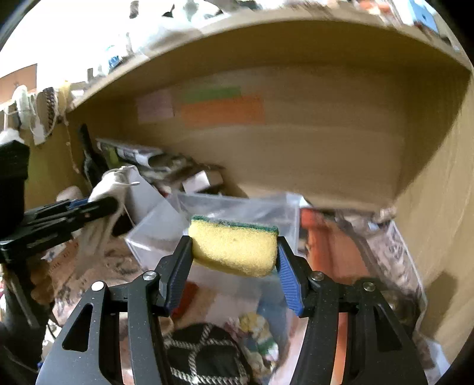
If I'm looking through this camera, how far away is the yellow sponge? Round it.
about 0.11 m

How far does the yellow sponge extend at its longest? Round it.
about 0.05 m

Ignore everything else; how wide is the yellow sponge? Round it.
about 0.03 m

